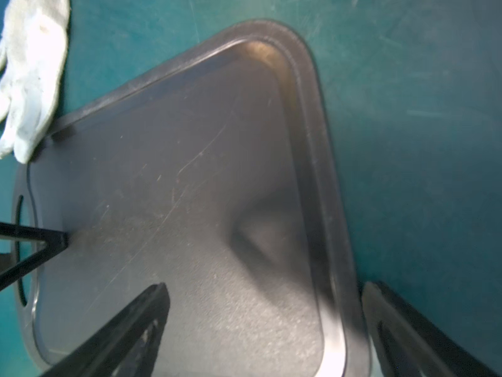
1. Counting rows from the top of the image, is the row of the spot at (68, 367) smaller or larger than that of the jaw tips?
larger
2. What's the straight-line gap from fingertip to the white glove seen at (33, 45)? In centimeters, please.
27.8
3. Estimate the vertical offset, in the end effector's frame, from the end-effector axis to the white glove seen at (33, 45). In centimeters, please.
10.8 up
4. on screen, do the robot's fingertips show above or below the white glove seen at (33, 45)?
below
